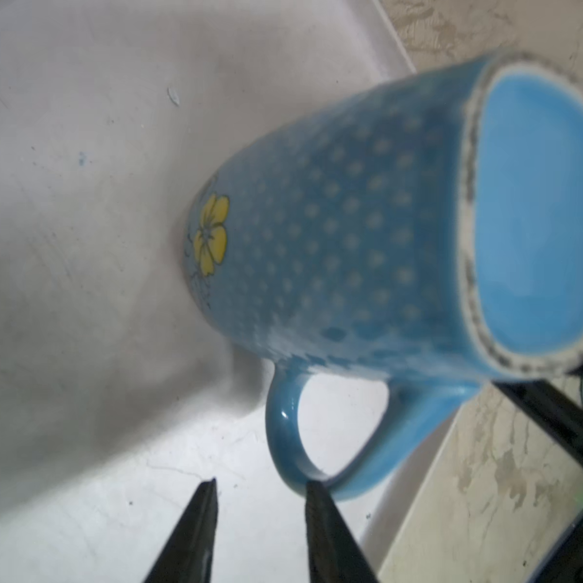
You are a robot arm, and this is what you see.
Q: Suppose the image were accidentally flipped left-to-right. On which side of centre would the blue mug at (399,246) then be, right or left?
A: Left
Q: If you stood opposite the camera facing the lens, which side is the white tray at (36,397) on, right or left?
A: Right
